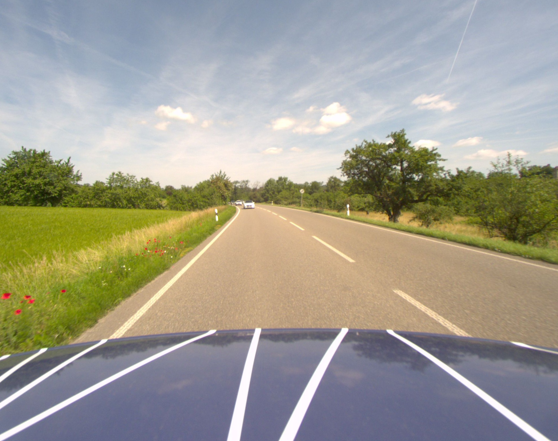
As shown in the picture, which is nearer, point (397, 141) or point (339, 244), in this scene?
point (339, 244)

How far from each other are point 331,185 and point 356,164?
55591 mm

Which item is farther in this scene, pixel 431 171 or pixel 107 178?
pixel 107 178

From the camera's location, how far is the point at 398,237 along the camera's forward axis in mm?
10505

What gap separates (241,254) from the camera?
772 cm

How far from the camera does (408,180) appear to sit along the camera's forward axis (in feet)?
69.7

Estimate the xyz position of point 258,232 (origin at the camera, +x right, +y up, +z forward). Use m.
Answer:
(-1.03, -0.55, 12.56)

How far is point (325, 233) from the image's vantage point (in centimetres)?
1157

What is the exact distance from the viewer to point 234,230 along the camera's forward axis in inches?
541

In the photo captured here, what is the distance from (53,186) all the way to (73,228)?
29192 mm

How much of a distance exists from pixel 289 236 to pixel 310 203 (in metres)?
62.3

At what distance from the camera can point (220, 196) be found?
54.1 m

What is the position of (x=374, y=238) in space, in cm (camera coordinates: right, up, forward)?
(360, -67, 1018)

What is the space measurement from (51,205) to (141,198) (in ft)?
41.5

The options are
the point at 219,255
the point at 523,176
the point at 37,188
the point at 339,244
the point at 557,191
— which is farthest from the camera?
the point at 37,188

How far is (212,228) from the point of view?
1332 centimetres

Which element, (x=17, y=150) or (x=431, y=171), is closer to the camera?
(x=431, y=171)

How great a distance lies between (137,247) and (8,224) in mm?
14744

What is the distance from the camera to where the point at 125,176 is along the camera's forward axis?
4181 cm

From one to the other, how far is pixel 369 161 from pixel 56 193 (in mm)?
44716

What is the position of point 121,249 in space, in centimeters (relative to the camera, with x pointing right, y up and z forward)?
(-658, -120, 1030)

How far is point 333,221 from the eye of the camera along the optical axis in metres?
17.1

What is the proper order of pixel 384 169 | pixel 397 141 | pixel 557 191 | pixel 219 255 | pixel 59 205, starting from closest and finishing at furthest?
pixel 219 255, pixel 557 191, pixel 397 141, pixel 384 169, pixel 59 205
